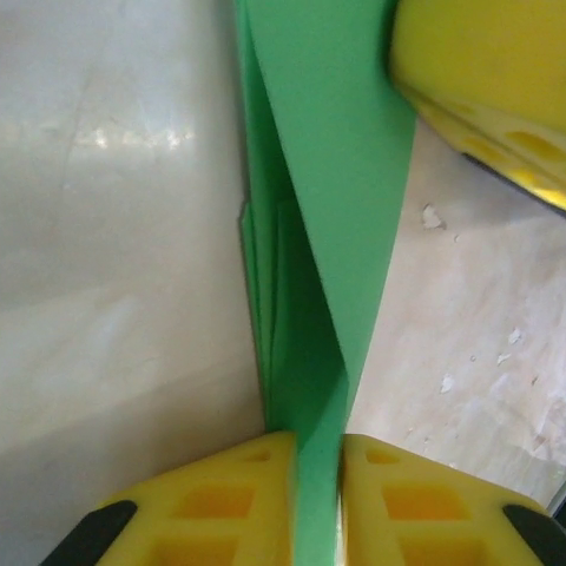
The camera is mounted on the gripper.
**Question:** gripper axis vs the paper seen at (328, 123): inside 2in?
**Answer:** no

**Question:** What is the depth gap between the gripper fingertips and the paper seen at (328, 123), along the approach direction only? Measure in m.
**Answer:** Something like 0.011m.

